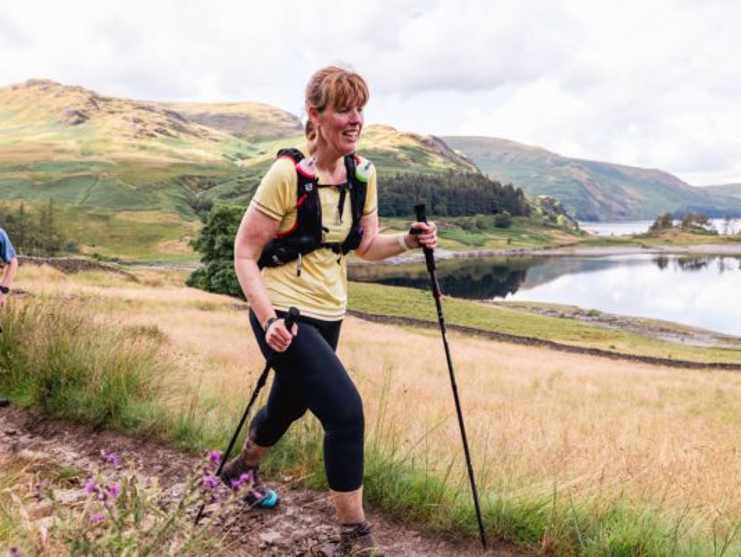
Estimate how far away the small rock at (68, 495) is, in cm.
422.3
